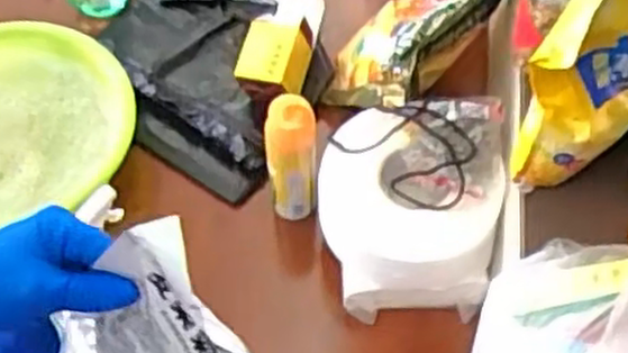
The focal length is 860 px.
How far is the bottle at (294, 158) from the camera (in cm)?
113.3
